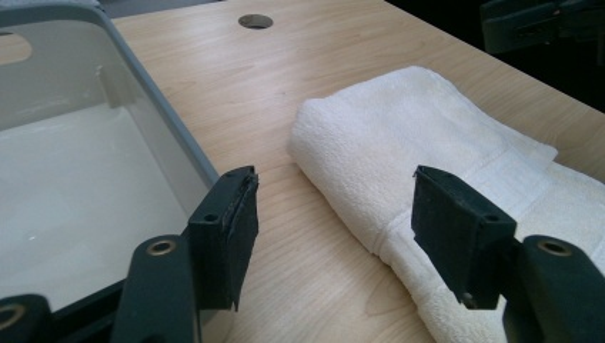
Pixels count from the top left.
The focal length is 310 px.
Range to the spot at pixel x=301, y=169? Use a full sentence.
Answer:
From where the picture was taken, the spot at pixel x=301, y=169 is about 24 cm away.
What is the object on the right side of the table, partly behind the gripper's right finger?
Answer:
It is a folded white or cream towel.
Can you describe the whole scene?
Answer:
A black two-fingered gripper is held over a table with a light wood-grain surface. A folded off-white towel lies on the right, and a pale gray open bin stands on the left. There is a round hole in the tabletop toward the back.
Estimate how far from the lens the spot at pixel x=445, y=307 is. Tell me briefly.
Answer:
The spot at pixel x=445, y=307 sits 16 cm from the camera.
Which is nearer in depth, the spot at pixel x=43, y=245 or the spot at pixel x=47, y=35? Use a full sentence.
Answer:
Comparing the spot at pixel x=43, y=245 with the spot at pixel x=47, y=35, the nearer to the camera is the spot at pixel x=43, y=245.
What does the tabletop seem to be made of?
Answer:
The tabletop seems to be made of light-colored wood or a wood-look laminate.
